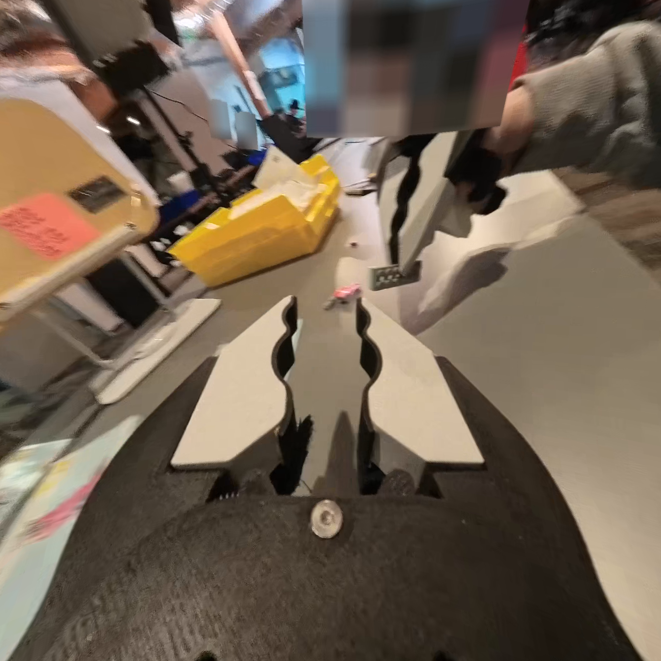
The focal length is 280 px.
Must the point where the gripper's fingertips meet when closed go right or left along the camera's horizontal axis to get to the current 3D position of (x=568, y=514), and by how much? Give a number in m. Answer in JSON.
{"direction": "right", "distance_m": 0.047}

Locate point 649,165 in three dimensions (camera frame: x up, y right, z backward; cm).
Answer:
(12.4, 24.0, -20.8)

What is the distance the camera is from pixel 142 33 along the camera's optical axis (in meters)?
0.714

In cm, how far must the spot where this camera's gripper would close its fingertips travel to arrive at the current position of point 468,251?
19.2

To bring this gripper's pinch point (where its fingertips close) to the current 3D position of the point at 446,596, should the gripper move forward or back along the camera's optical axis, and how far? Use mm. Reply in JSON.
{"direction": "back", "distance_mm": 111}

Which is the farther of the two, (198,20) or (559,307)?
(198,20)

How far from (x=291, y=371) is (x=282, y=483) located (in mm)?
101

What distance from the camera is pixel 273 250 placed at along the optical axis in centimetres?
47.6

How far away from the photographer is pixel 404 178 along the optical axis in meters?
0.211

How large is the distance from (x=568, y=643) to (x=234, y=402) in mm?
75

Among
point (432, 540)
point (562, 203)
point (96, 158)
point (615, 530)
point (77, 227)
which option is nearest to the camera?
point (432, 540)

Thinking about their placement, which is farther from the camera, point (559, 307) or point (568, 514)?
point (559, 307)

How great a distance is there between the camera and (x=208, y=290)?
585 mm

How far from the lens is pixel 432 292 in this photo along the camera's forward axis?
25.4 cm

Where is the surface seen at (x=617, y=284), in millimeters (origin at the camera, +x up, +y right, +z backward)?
(30, 184, -178)

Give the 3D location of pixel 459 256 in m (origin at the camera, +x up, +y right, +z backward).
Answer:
(0.073, 0.128, -0.274)

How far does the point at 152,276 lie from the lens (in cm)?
277.6

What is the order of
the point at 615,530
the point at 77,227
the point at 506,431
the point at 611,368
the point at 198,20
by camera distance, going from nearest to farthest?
the point at 506,431 < the point at 615,530 < the point at 611,368 < the point at 77,227 < the point at 198,20

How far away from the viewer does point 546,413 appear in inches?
5.67

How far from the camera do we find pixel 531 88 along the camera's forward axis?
0.202 metres

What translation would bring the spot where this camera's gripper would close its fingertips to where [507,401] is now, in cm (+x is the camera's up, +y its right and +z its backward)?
(-5.5, 10.0, -0.5)

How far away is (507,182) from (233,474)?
1.365 ft

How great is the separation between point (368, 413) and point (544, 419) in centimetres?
12.3

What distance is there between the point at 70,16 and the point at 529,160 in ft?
3.158

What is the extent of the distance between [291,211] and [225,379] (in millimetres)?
380

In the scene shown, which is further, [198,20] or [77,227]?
[198,20]

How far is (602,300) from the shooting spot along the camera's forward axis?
0.174 m
